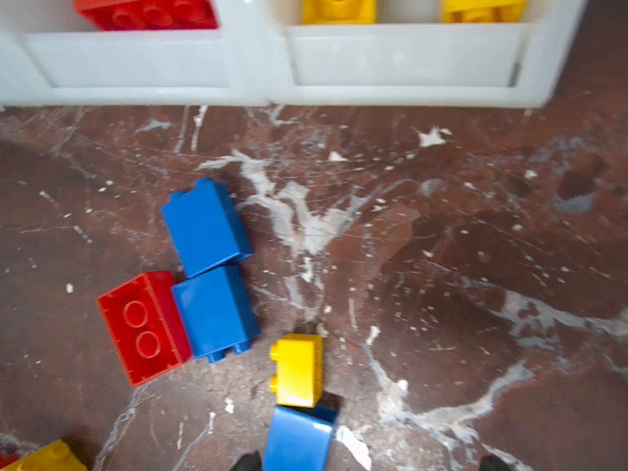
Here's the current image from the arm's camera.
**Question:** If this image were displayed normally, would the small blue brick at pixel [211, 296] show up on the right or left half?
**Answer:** left

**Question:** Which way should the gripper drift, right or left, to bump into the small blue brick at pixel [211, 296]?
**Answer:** left

